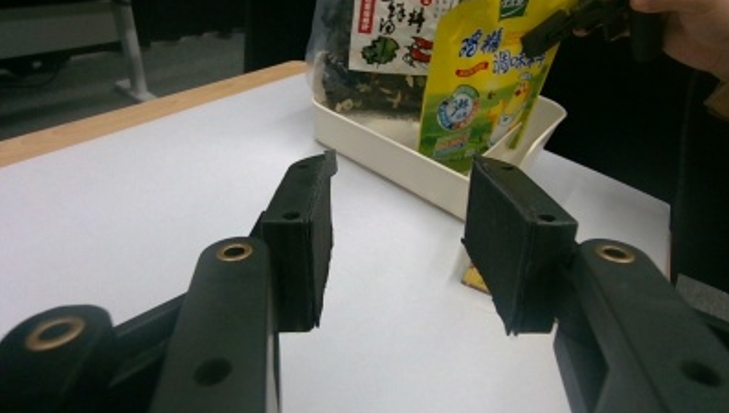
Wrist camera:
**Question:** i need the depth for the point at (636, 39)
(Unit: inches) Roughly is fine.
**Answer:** 14 inches

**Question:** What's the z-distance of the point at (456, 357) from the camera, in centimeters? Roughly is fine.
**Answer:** 26 centimeters

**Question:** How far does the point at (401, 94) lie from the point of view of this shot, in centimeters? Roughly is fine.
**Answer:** 42 centimeters

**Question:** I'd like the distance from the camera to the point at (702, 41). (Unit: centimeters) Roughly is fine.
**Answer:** 34 centimeters

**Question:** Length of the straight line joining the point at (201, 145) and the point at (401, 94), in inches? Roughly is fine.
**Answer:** 8 inches

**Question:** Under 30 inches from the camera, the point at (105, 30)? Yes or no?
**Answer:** no

